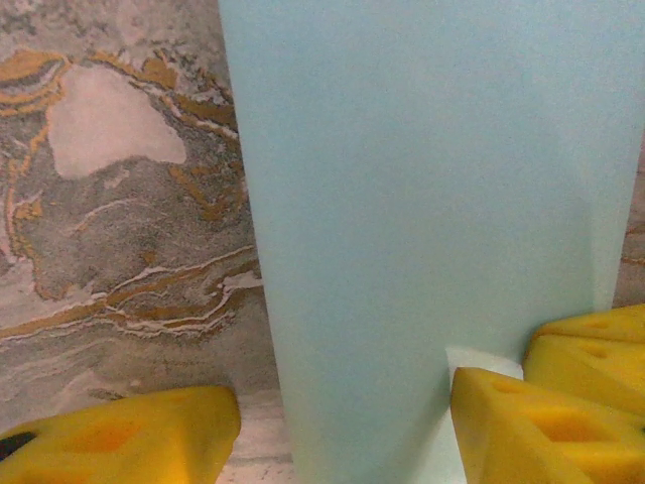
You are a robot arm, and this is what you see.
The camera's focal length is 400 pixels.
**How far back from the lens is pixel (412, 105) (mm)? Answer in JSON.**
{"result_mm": 76}

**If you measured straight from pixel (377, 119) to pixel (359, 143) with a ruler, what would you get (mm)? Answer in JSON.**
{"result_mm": 6}

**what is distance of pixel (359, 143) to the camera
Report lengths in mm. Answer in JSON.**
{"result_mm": 76}

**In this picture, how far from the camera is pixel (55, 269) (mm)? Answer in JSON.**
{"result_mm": 72}

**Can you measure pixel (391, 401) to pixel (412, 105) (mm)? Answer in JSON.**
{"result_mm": 67}

